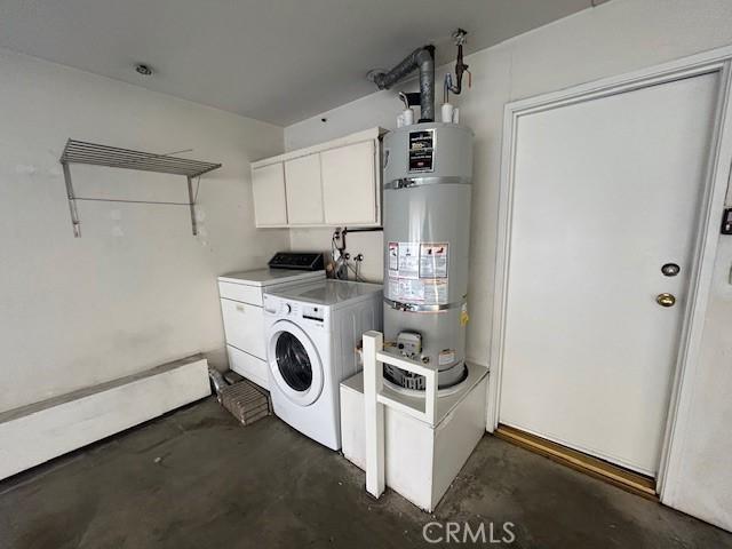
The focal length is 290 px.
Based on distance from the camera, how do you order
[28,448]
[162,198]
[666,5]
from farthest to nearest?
[162,198] → [28,448] → [666,5]

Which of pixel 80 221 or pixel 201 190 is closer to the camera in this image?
pixel 80 221

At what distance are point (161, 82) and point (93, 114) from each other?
479 mm

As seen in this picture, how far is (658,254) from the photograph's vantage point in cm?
138

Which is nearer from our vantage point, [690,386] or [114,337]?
[690,386]

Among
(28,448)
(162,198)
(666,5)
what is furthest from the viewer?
(162,198)

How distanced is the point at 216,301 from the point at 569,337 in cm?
267

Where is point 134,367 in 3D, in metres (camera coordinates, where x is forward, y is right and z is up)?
(2.13, -1.73, -0.69)

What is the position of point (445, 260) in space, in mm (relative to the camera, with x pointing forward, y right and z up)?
(1414, 394, 71)

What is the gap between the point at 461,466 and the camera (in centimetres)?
164

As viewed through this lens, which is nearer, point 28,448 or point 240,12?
point 240,12

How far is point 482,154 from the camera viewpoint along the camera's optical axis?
1.76m

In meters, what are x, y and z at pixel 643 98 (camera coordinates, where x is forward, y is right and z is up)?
(1.33, 1.30, 0.82)

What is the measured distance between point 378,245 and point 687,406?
1930 mm

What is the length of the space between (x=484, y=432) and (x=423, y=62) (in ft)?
7.58

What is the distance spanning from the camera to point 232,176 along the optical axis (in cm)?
259

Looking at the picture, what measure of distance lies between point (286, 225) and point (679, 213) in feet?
8.11

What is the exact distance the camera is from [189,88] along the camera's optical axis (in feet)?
6.81

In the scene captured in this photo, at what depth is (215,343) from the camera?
8.45 feet

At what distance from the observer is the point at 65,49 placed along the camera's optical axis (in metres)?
1.59

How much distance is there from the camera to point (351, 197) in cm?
197

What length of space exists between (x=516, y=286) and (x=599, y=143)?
85 centimetres

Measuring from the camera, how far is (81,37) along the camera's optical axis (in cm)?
149
